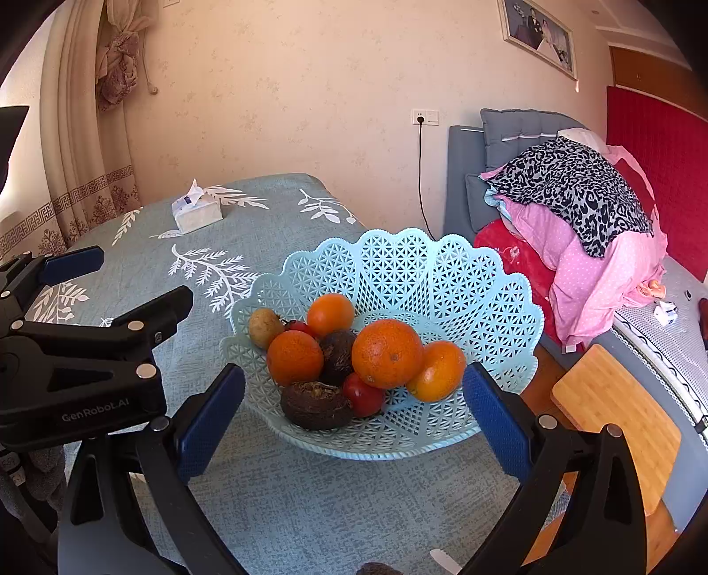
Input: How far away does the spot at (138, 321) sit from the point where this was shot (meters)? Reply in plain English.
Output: The spot at (138, 321) lies at roughly 0.087 m from the camera.
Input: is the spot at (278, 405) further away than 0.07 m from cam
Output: Yep
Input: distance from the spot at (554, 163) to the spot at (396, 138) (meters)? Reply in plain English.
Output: Measured point to point, the spot at (554, 163) and the spot at (396, 138) are 0.867 m apart.
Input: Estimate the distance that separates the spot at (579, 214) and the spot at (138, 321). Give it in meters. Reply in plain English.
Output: The vector from the spot at (579, 214) to the spot at (138, 321) has a length of 1.205 m.
